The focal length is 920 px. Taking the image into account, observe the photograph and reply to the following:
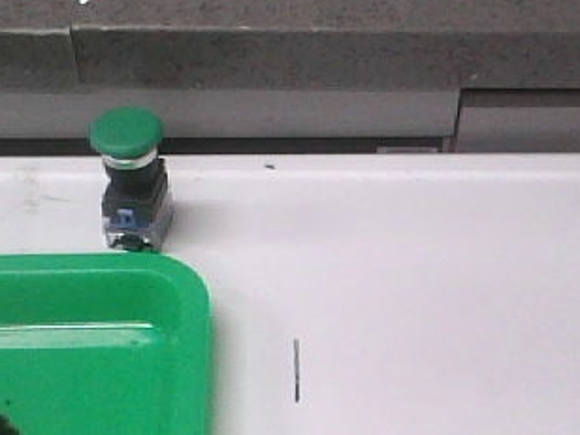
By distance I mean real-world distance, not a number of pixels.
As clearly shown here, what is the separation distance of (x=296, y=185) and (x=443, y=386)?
163 millimetres

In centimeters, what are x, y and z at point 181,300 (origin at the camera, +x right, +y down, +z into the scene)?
(-5.3, 4.0, 45.4)

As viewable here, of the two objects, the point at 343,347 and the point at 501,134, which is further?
the point at 501,134

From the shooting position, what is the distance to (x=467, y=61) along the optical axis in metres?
0.528

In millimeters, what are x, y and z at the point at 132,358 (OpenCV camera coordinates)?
(-78, 70, 463)

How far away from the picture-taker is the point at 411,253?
1.709ft

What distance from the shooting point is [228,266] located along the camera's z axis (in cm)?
51.1

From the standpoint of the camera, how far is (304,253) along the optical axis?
52.0 cm

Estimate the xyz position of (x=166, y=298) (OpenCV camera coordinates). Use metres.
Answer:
(-0.062, 0.040, 0.464)

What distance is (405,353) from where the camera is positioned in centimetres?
46.9

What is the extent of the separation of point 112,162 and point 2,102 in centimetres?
11.7

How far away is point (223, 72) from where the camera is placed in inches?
20.91

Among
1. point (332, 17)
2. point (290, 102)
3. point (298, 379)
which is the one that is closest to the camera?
point (298, 379)

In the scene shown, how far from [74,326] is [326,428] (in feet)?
0.459

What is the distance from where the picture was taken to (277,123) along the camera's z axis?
0.577m

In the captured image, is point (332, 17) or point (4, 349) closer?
point (4, 349)

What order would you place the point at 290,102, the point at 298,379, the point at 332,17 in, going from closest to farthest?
1. the point at 298,379
2. the point at 332,17
3. the point at 290,102

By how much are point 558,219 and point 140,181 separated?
0.242m

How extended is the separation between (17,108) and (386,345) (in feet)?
0.865

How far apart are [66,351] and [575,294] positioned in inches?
10.51

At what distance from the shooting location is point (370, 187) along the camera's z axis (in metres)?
0.561

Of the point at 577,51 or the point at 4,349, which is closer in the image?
the point at 4,349

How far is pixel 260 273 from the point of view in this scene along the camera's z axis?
507 millimetres
